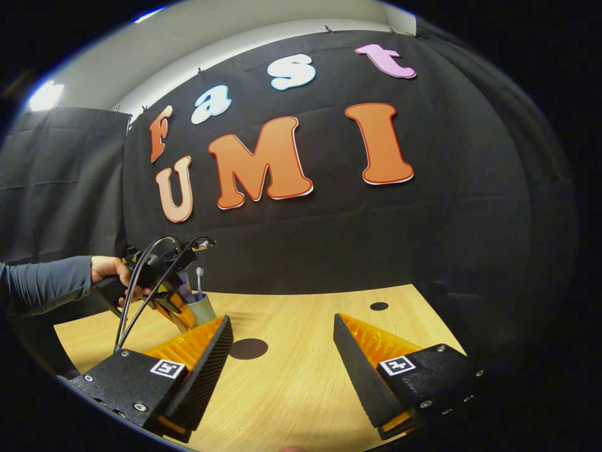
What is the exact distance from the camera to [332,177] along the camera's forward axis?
58.2 centimetres

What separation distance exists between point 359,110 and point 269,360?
2.553 feet

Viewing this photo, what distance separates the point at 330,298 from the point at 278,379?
1.276 feet

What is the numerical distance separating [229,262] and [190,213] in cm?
29.2

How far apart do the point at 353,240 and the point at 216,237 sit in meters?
0.514

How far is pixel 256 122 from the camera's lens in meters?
0.619

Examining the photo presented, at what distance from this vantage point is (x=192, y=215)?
0.766 m

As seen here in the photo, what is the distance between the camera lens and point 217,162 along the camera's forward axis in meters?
0.681

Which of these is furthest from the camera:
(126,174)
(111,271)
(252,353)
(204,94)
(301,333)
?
(126,174)

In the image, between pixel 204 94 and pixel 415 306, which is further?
pixel 204 94

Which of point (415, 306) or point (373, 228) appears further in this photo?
point (373, 228)

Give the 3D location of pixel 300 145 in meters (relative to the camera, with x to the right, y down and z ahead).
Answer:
(0.004, -0.285, 0.590)

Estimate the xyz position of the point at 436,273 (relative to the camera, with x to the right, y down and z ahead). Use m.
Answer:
(0.453, 0.169, 0.535)

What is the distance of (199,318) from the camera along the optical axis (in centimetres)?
36.2

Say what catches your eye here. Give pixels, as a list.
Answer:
- grey sleeve (45,282)

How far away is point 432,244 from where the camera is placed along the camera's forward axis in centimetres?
53.0

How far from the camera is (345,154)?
0.559 metres

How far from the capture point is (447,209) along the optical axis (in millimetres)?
497
